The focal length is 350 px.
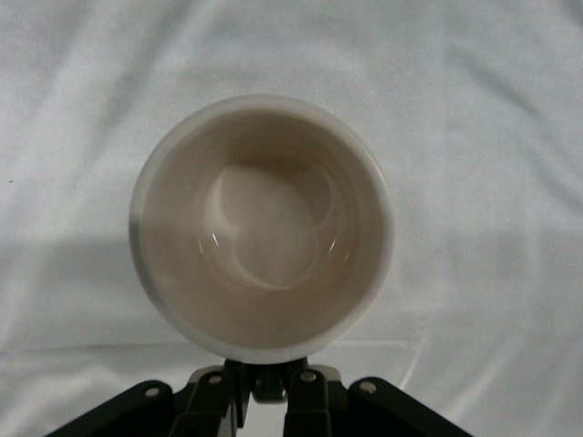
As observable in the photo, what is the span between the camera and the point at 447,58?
9.34 inches

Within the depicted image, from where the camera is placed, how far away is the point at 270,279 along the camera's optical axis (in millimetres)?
200

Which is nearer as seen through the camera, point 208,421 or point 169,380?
point 208,421

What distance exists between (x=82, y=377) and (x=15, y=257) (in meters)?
0.099

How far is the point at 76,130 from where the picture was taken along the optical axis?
248 mm

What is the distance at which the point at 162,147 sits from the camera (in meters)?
0.127

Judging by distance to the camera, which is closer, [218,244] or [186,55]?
[218,244]

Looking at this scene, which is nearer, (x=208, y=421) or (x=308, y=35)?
(x=208, y=421)

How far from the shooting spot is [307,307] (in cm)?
16.8

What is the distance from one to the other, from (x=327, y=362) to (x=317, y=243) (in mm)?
98

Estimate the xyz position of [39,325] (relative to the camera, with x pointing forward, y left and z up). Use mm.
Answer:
(253, 184, -76)

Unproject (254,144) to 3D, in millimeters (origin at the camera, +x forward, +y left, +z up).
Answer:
(172, 19, 37)

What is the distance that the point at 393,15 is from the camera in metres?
0.238

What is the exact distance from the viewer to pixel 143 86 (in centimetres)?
24.5

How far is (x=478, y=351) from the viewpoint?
242mm

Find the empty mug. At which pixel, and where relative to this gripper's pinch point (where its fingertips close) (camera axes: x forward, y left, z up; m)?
(262, 228), offset (0.036, 0.007, 0.055)

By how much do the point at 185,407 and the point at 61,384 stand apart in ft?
0.688

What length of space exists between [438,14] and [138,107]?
216 mm
